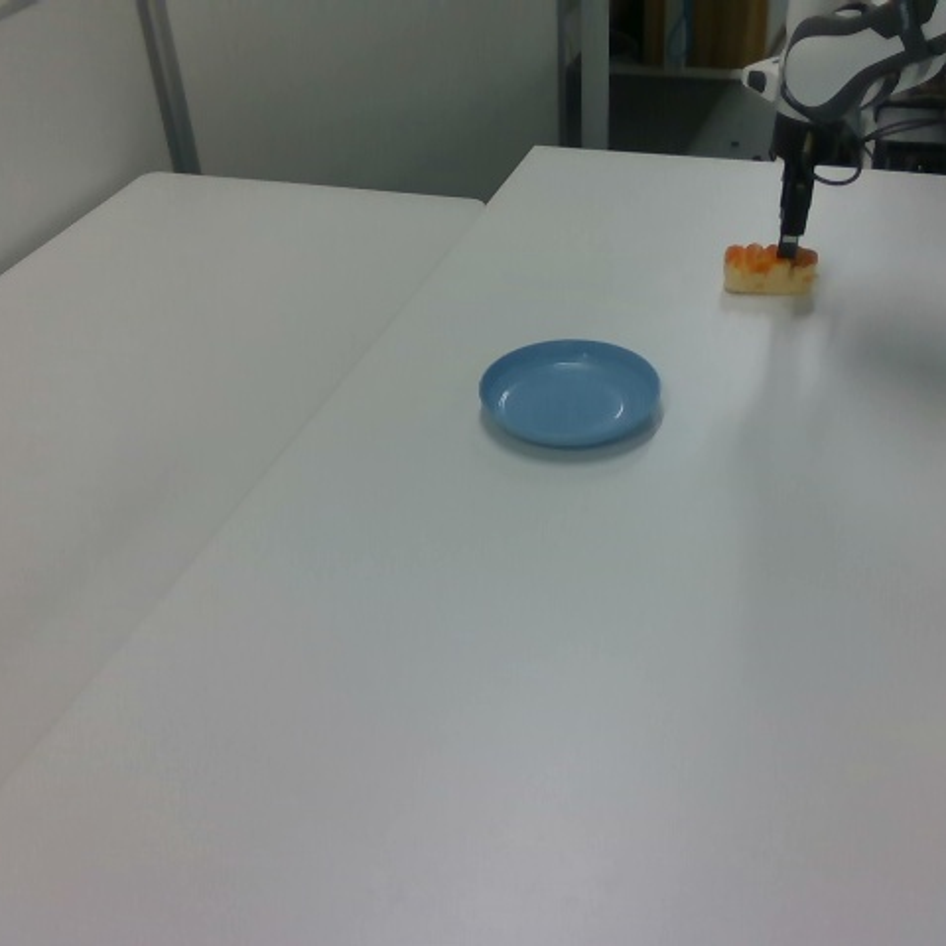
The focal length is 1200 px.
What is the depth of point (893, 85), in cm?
119.5
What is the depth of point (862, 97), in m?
1.168
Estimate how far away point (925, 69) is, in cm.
120.9
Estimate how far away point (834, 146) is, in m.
1.360
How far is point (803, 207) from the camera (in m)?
1.364
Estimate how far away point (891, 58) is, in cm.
111.3
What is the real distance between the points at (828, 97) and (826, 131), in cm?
17.1
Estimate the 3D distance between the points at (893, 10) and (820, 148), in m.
0.263
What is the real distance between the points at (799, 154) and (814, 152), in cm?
1.7
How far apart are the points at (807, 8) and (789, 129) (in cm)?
13.7
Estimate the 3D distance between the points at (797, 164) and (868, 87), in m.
0.217
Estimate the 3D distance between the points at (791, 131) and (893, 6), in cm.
25.6
